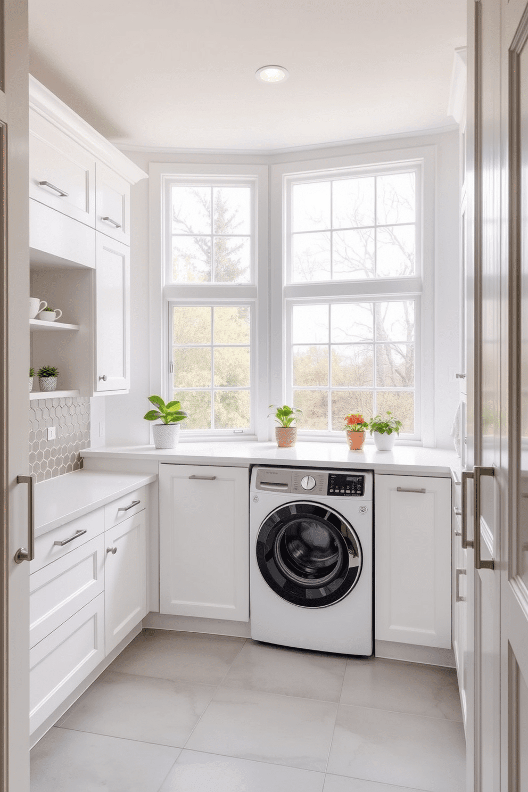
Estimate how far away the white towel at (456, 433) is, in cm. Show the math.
Endpoints: (460, 402), (458, 457)
Actual size: about 27.1 cm
Size in the image = sqrt((460 - 458)^2 + (457 - 402)^2) = 55 px
Focal length: about 550 px
Depth = focal length * actual size / size in the image = 550 * 27.1 / 55 = 271.0 cm
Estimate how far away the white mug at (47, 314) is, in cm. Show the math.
Endpoints: (37, 313), (61, 316)
Actual size: about 10.4 cm
Size in the image = sqrt((61 - 37)^2 + (316 - 313)^2) = 24 px
Depth = focal length * actual size / size in the image = 550 * 10.4 / 24 = 238.3 cm
